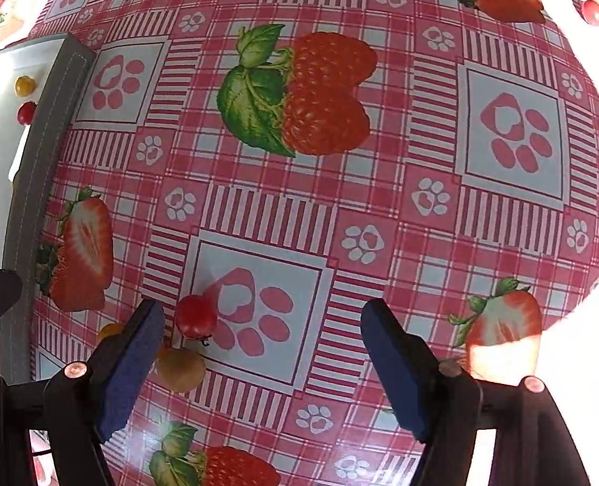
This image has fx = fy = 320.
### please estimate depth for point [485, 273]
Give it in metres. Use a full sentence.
Point [485, 273] has a depth from the camera of 0.141 m.

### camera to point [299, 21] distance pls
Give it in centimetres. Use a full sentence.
In this image, the depth of point [299, 21] is roughly 15.6 cm.

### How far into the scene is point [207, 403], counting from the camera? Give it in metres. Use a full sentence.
The z-distance from the camera to point [207, 403] is 0.160 m.

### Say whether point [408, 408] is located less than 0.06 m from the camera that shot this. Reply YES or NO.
NO

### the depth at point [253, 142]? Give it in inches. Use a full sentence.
The depth of point [253, 142] is 6.2 in.

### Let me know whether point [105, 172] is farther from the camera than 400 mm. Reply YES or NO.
NO

